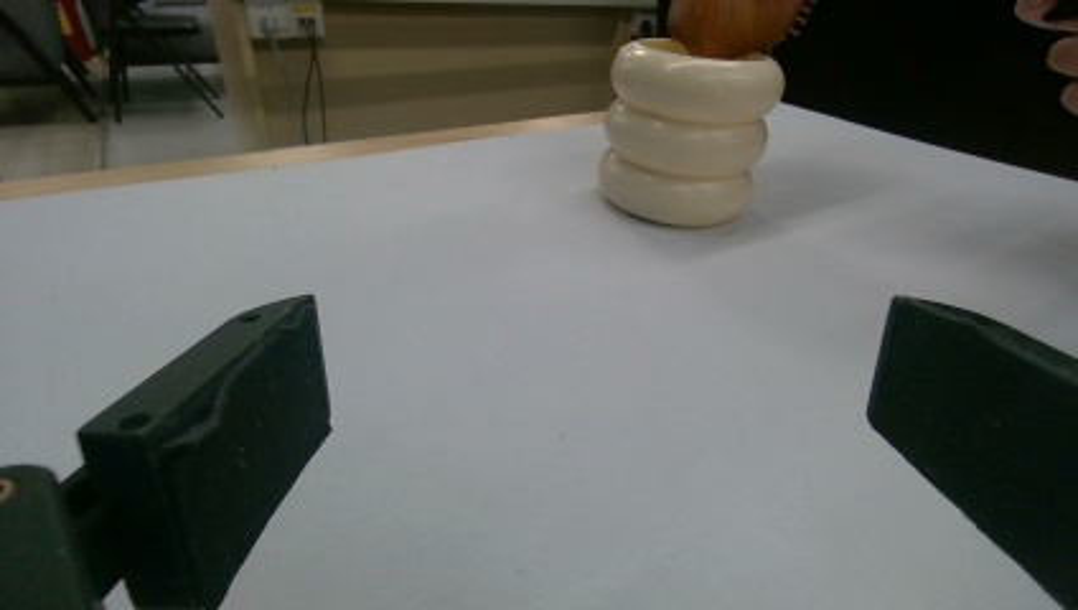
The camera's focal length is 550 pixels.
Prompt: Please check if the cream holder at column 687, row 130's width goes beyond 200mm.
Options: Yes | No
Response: No

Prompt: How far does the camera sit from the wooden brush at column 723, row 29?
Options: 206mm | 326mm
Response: 326mm

